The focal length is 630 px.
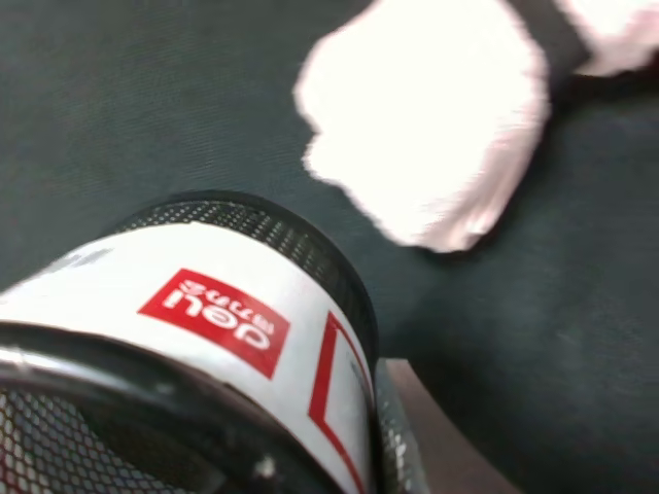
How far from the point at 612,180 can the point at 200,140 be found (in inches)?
8.01

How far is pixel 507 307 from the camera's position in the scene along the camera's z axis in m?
0.315

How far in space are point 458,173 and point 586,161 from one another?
0.091 metres

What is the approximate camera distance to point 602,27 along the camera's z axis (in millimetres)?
240

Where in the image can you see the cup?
(197, 341)

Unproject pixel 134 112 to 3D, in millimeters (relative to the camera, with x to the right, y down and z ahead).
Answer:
(-102, -70, 327)

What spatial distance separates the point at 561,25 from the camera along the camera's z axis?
0.788 feet

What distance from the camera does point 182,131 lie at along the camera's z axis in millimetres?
325

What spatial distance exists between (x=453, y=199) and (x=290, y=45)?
0.120m

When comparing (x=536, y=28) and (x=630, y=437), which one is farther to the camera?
(x=630, y=437)

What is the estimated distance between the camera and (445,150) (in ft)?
0.790

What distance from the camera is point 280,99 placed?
1.035 feet

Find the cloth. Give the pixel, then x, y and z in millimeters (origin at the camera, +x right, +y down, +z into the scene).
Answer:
(431, 124), at (38, -47, 239)

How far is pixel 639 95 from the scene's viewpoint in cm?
29.3

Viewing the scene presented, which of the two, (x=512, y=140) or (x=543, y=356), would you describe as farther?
(x=543, y=356)

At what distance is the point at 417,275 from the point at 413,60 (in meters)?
0.119

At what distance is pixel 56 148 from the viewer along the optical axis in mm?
336

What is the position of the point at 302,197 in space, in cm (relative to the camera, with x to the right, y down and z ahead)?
(-1.5, -2.6, 32.1)
